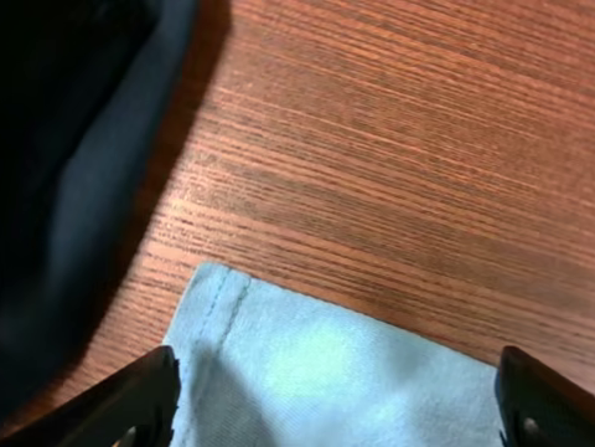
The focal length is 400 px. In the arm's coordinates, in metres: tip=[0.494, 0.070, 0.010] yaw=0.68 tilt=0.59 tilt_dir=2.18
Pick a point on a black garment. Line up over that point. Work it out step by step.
Black garment: at (61, 68)
Spot straight below the gripper: (334, 350)
Offset right in the image ≈ -0.069 m
Offset up in the image ≈ 0.071 m
Image right, in the arm's axes = (cos(yaw), sin(yaw)) = (cos(0.68), sin(0.68)) = (0.778, 0.629)
Image up, in the arm's axes = (-sin(yaw), cos(yaw)) = (-0.629, 0.778)
Move = offset right × image right + offset up × image up = -0.069 × (0.778, 0.629) + 0.071 × (-0.629, 0.778) = (-0.098, 0.012) m
Target = tip + move = (0.494, 0.070) + (-0.098, 0.012) = (0.396, 0.082) m
Distance to move = √((-0.098)² + 0.012²) = 0.099 m
Lined up before moving (within 0.02 m)? 0.099 ≥ 0.02, so no
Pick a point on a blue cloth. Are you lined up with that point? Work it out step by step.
Blue cloth: at (306, 374)
Spot straight below the gripper: (334, 350)
Offset right in the image ≈ -0.008 m
Offset up in the image ≈ -0.007 m
Image right, in the arm's axes = (cos(yaw), sin(yaw)) = (cos(0.68), sin(0.68)) = (0.778, 0.629)
Image up, in the arm's axes = (-sin(yaw), cos(yaw)) = (-0.629, 0.778)
Move = offset right × image right + offset up × image up = -0.008 × (0.778, 0.629) + (-0.007) × (-0.629, 0.778) = (-0.002, -0.010) m
Target = tip + move = (0.494, 0.070) + (-0.002, -0.010) = (0.492, 0.060) m
Distance to move = √((-0.002)² + (-0.010)²) = 0.010 m
Lined up (within 0.02 m)? 0.010 < 0.02, so yes
